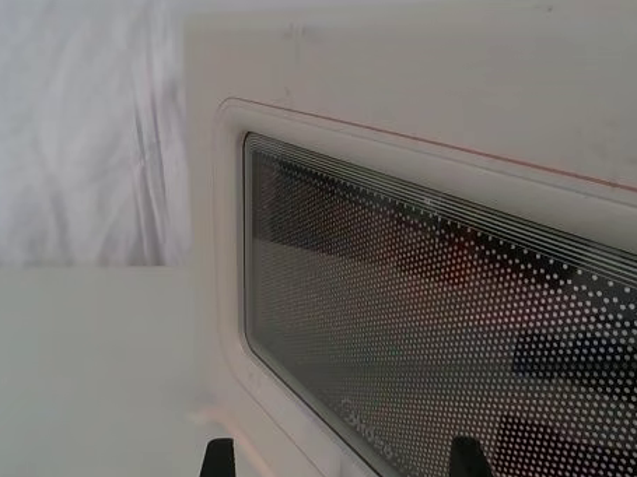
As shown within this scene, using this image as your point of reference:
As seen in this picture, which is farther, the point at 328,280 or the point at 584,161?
the point at 328,280

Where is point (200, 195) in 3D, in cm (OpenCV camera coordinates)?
(-6.9, -2.5, 32.8)

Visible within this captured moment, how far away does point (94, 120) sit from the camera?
0.645 m

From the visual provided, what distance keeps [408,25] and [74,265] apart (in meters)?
0.630

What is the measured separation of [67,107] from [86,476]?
1.488 feet

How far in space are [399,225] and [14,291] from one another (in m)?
0.492

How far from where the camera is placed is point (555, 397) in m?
0.167

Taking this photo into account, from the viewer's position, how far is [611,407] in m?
0.145

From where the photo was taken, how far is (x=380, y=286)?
21.5 centimetres

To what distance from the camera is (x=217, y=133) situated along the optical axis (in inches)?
11.63

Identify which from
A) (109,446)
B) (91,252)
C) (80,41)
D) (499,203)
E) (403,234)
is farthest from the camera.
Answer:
(91,252)

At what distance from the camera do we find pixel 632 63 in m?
0.119

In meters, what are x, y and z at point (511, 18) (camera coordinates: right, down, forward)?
(0.049, -0.055, 0.143)

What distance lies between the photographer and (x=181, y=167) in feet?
2.214

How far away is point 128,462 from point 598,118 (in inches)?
12.73

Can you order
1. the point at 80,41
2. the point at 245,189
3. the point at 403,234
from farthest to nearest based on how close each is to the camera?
1. the point at 80,41
2. the point at 245,189
3. the point at 403,234

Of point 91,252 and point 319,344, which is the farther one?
point 91,252

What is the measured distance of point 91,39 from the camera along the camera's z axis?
0.617m

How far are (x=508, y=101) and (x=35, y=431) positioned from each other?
361 mm

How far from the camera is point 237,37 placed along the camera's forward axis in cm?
26.2

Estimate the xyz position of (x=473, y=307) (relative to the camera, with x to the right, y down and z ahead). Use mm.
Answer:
(51, 23, 181)

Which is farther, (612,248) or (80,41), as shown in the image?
(80,41)

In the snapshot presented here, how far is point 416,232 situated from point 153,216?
1.818ft
